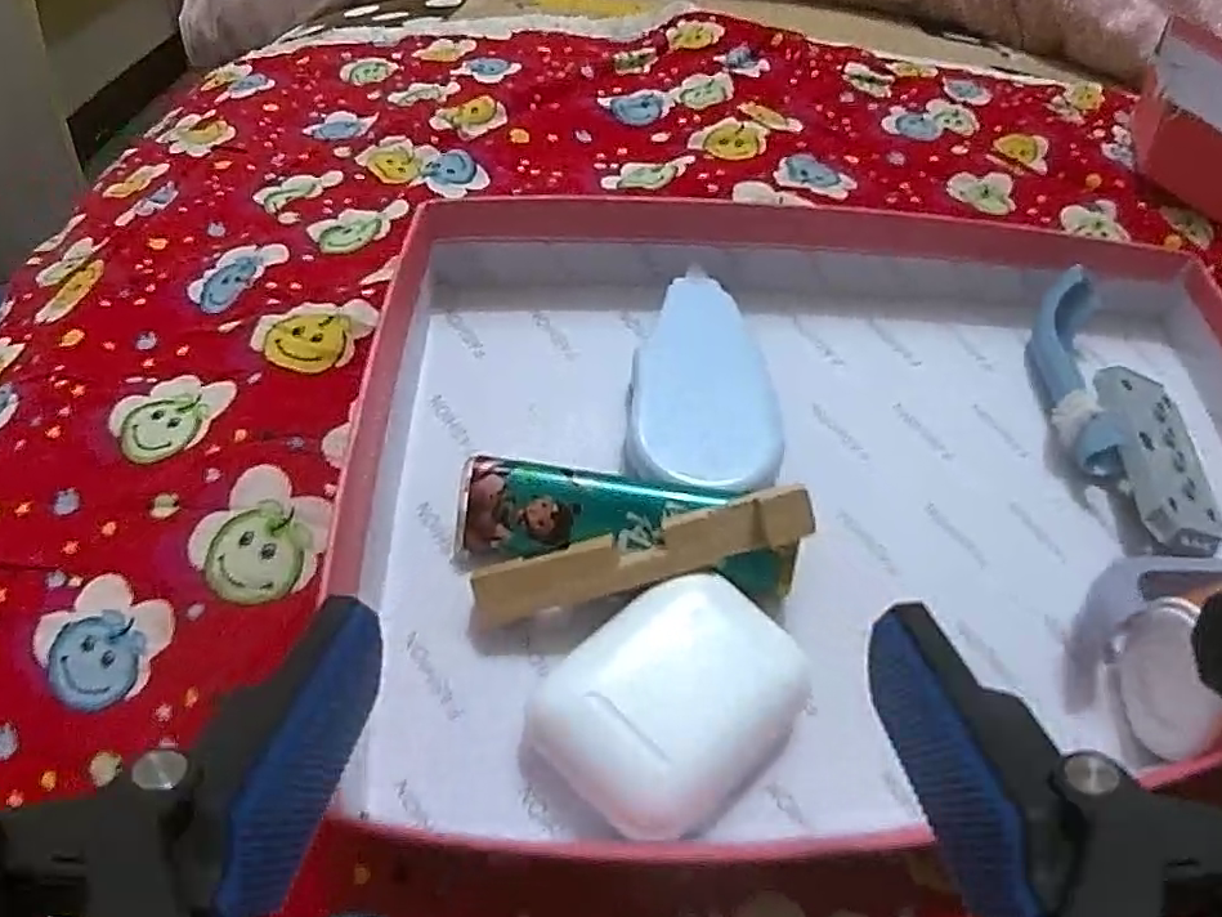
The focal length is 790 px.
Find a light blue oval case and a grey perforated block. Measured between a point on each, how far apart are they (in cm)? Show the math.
Light blue oval case: at (702, 387), depth ≈ 20.9 cm
Grey perforated block: at (1163, 457), depth ≈ 20.1 cm
Difference across the image ≈ 14.6 cm
Depth difference = 20.9 - 20.1 = 0.8 cm
Distance = √(difference across the image² + depth difference²) = √(14.6² + 0.8²) = 14.6 cm
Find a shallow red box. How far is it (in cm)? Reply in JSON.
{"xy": [397, 283], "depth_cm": 20.4}
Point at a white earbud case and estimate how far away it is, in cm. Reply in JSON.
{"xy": [670, 709], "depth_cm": 14.7}
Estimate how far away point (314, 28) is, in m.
0.584
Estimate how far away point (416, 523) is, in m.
0.193
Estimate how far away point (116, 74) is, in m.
1.485
